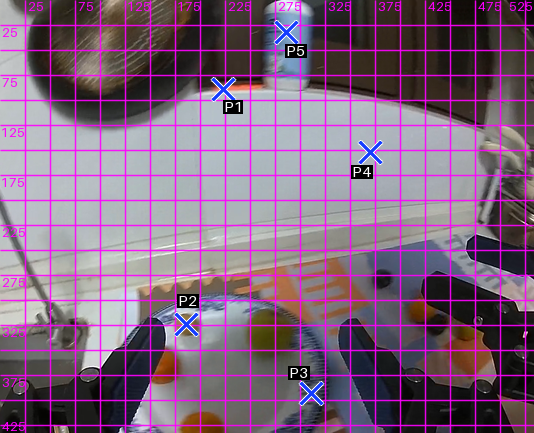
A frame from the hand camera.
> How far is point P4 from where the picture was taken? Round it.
Approx. 0.39 meters
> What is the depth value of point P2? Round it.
Approx. 0.26 meters
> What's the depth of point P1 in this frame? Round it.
Approx. 0.30 meters
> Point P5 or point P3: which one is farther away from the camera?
Point P5
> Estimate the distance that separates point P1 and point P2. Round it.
Approx. 0.28 meters
